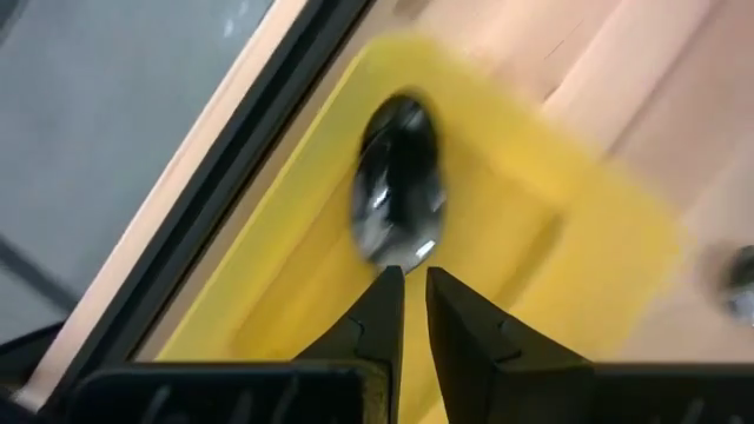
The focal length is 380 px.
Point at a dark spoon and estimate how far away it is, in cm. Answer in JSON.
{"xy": [401, 200], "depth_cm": 17.7}
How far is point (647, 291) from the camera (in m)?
0.189
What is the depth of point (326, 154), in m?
0.192
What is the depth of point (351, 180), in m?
0.191
